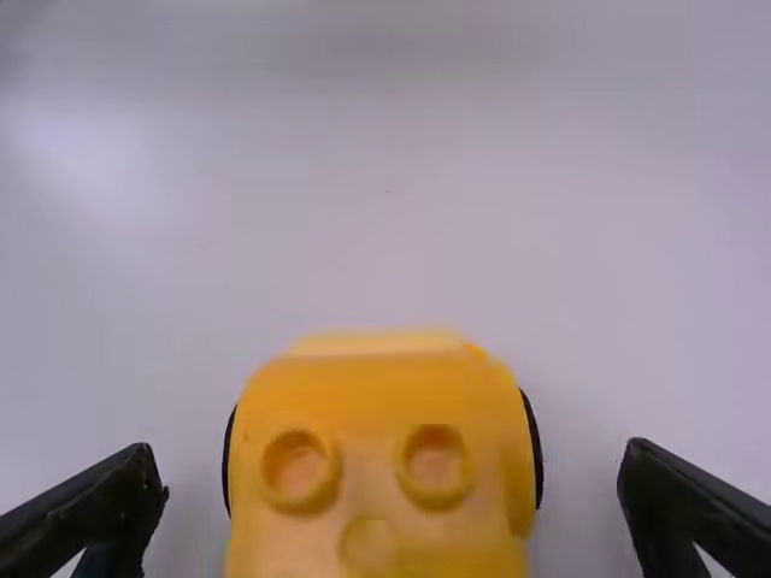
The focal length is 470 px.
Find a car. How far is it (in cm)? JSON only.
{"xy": [380, 483], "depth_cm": 7.5}
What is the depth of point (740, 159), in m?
0.18
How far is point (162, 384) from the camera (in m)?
0.13
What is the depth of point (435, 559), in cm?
6.9
